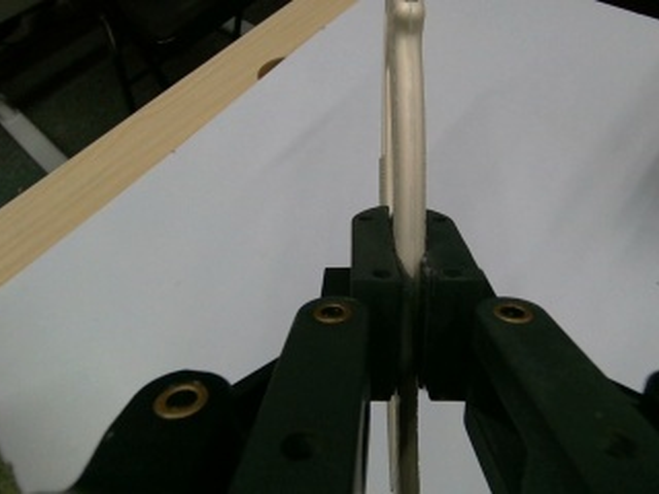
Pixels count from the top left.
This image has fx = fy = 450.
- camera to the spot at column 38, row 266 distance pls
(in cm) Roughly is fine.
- Approximately 37 centimetres.
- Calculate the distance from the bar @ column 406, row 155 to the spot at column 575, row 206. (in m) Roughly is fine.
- Roughly 0.28 metres.
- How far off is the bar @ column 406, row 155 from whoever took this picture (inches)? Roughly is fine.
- About 3 inches.
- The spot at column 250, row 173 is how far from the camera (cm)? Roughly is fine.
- Looks like 38 centimetres.
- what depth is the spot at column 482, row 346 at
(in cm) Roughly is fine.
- Somewhere near 7 centimetres.
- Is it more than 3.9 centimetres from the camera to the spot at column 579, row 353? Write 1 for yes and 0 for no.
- 1
